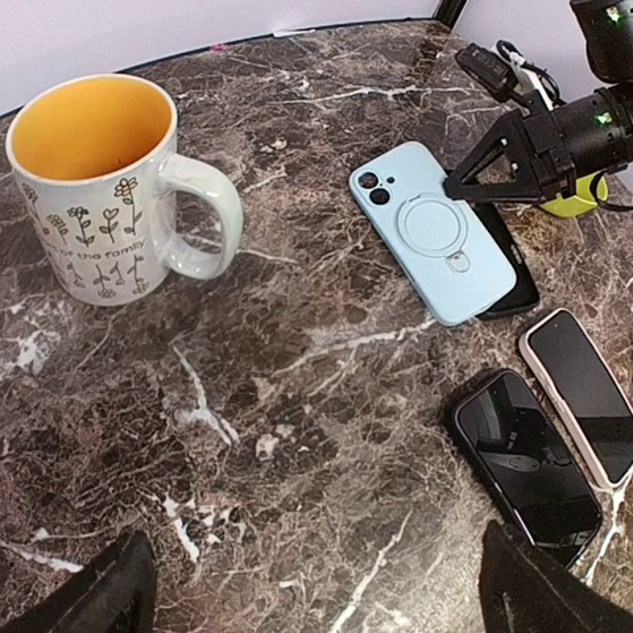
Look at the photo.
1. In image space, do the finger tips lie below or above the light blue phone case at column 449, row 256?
below
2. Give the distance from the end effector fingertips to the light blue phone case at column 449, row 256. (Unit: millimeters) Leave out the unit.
281
